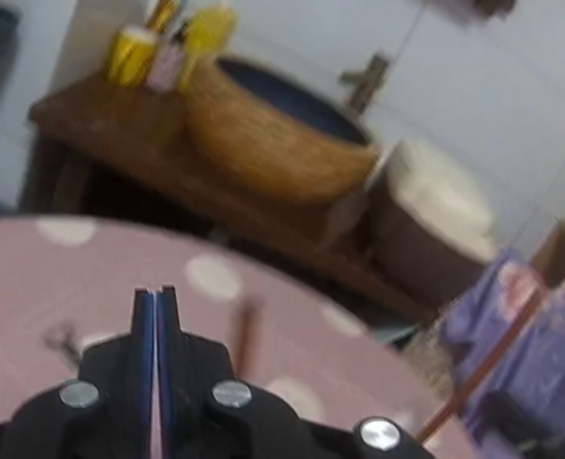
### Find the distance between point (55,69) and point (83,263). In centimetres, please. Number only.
44

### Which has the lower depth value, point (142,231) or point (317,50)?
point (142,231)

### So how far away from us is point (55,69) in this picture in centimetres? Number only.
71

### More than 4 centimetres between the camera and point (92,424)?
yes

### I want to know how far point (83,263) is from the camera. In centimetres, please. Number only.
46

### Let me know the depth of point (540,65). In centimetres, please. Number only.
106

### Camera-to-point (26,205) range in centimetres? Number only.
85

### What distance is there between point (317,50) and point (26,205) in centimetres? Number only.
75

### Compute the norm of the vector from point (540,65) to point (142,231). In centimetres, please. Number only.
108

